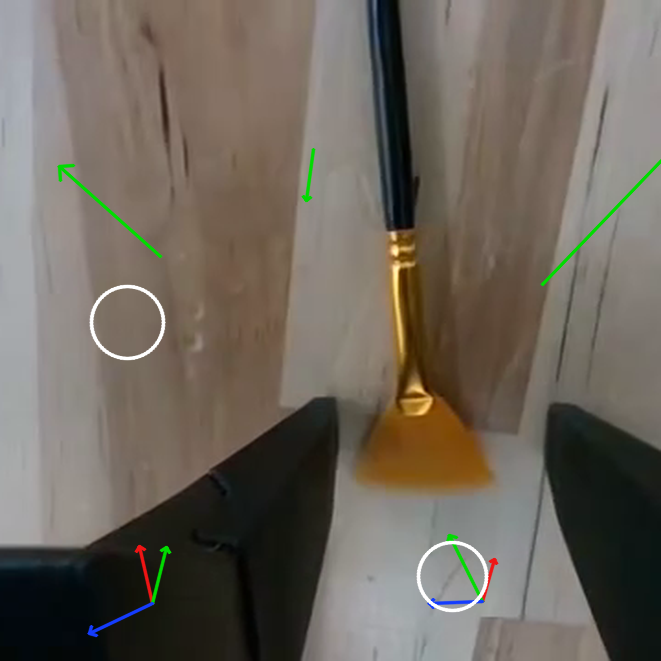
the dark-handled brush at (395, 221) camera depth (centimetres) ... 9.3
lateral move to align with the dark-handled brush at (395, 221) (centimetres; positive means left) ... +0.9
